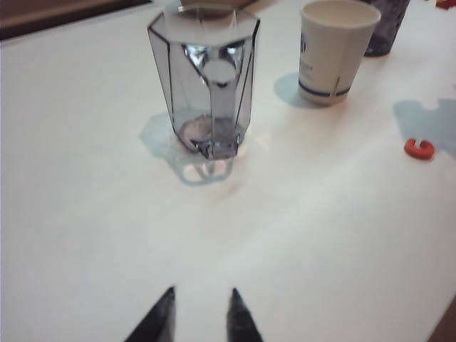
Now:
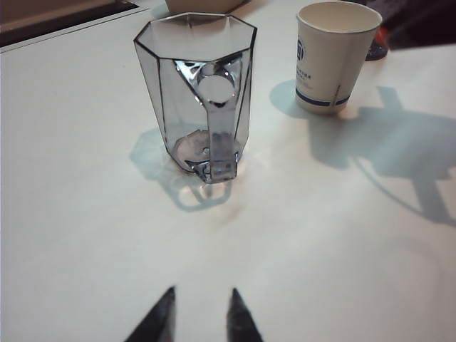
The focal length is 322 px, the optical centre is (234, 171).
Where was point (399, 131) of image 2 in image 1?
[394, 122]
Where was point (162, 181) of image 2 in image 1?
[169, 159]
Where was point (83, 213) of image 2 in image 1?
[97, 184]
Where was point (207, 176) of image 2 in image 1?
[209, 153]
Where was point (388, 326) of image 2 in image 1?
[368, 291]
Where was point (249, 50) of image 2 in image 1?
[251, 38]
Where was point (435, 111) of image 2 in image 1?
[431, 105]
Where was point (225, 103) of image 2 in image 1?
[226, 84]
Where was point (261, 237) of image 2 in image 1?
[257, 211]
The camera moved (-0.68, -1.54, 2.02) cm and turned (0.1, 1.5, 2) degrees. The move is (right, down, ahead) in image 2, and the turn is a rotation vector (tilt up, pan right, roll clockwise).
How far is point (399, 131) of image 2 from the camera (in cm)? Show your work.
Same point in image 1: (394, 122)
Lens distortion: small
With the camera's turn undone = (394, 122) rotated by (-0.1, -1.5, -2) degrees = (382, 118)
Disparity in x = 382 - 399 = -17 px
Pixels from centre = 382 - 234 = 148 px
Depth = (focal length * move right - pixels from centre * move ahead) / disparity = (322 * (-0.68) - 148 * 2.02) / (-17) = (-218.96 - 298.96) / (-17) = -517.92 / (-17) = 30.5 cm
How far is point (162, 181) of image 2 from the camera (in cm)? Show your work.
Same point in image 1: (169, 159)
Lens distortion: small
With the camera's turn undone = (169, 159) rotated by (-0.1, -1.5, -2) degrees = (160, 162)
Disparity in y = 162 - 181 = -19 px
Pixels from centre = 162 - 171 = -9 px
Depth = (focal length * move down - pixels from centre * move ahead) / disparity = (322 * (-1.54) - (-9) * 2.02) / (-19) = (-495.88 - (-18.18)) / (-19) = -477.7 / (-19) = 25.1 cm
